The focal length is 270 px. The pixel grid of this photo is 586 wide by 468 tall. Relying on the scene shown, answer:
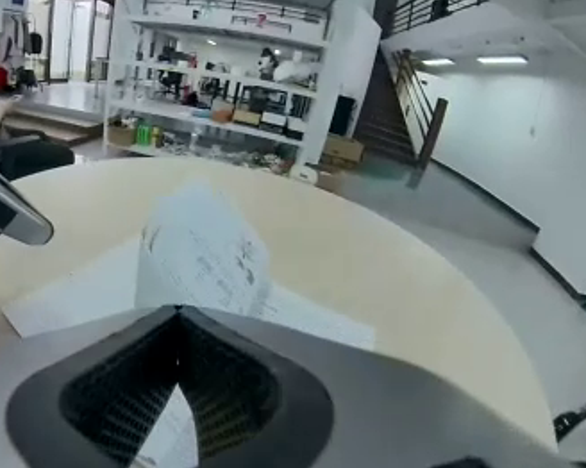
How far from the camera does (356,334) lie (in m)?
0.356

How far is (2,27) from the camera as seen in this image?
1.728 meters

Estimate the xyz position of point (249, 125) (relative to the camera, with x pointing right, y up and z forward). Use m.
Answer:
(-0.342, 0.939, 2.235)

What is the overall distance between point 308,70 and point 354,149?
1.274m

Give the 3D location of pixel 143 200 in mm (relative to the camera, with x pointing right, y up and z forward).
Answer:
(-274, 55, 448)

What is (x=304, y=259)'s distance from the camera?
46.6cm

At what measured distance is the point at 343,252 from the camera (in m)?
0.529

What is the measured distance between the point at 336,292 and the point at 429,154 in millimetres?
5299

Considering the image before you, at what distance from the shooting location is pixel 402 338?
1.245ft

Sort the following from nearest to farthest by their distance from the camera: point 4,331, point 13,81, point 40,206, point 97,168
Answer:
point 4,331 < point 40,206 < point 97,168 < point 13,81

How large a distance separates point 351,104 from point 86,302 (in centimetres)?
458.6

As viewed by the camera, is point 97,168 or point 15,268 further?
point 97,168

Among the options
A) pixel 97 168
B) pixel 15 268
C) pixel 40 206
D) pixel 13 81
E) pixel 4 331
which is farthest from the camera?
pixel 13 81

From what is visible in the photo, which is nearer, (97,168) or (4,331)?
(4,331)

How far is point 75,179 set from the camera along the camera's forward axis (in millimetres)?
417

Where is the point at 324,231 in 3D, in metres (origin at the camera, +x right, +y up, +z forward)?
(0.064, 0.005, 0.581)

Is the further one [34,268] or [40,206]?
[40,206]

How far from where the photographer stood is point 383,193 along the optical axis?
3.437 meters

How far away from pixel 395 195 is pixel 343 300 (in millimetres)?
3419

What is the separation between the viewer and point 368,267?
1.683ft

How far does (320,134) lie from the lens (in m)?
2.654

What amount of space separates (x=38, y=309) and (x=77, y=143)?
304.4 centimetres

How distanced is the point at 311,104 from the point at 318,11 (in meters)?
0.983
